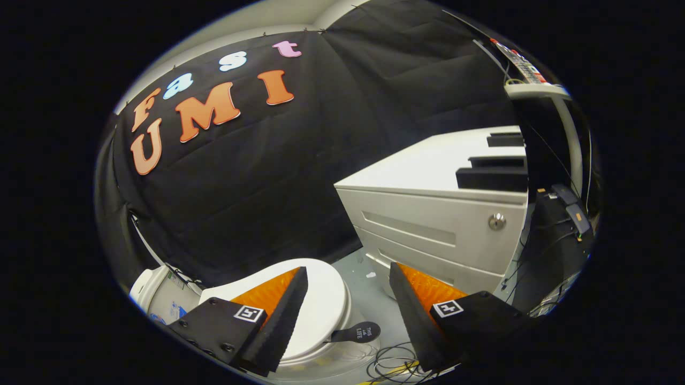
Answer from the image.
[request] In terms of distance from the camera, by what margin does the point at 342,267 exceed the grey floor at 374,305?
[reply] 0.364 m
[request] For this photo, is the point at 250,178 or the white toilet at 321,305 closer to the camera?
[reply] the white toilet at 321,305
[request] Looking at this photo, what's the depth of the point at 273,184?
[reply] 0.933 m
